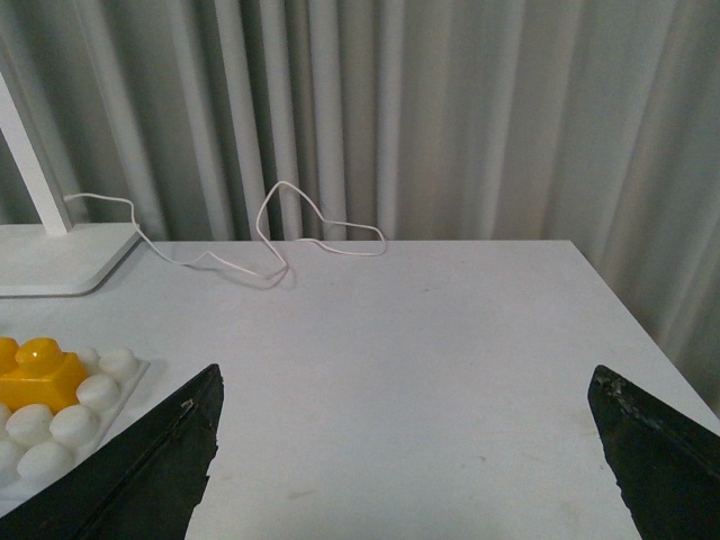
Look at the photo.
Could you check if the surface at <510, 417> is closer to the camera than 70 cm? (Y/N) Y.
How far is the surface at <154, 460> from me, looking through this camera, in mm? 72 mm.
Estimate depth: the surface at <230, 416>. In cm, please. 34.2 cm.
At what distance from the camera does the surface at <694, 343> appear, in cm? 66.9 cm.
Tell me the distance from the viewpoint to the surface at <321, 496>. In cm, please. 28.5 cm.
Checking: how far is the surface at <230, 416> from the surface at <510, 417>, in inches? 8.4 in.
